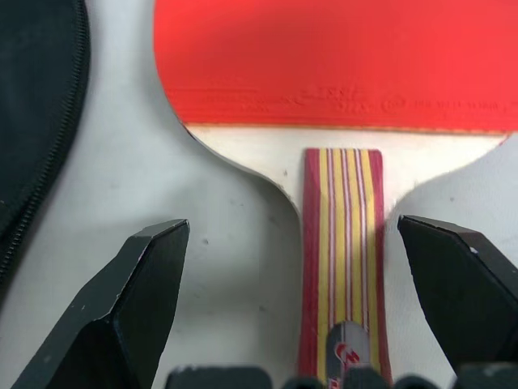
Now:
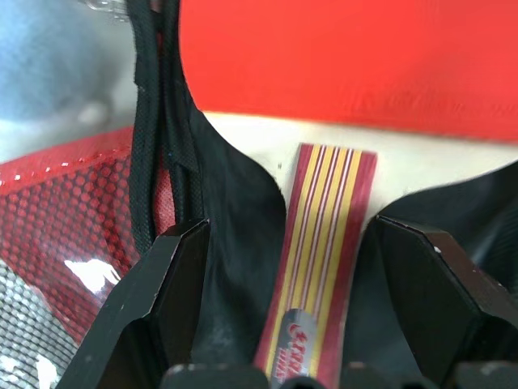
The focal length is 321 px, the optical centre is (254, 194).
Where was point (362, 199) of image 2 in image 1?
moved
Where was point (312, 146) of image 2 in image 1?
moved
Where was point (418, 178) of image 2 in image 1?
moved
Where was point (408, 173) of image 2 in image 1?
moved
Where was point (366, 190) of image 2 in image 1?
moved
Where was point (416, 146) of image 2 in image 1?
moved
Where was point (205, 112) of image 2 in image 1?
moved
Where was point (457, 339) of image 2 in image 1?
on the gripper
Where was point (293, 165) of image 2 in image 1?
moved
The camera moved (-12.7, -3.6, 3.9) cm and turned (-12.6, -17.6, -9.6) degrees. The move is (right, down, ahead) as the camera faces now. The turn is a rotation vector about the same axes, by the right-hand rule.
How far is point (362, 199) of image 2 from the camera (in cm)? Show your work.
Match in image 1: it moved, so can't triangulate
Depth by eye ≈ 9.5 cm
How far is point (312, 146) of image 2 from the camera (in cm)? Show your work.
Match in image 1: it moved, so can't triangulate
Depth by eye ≈ 9.8 cm
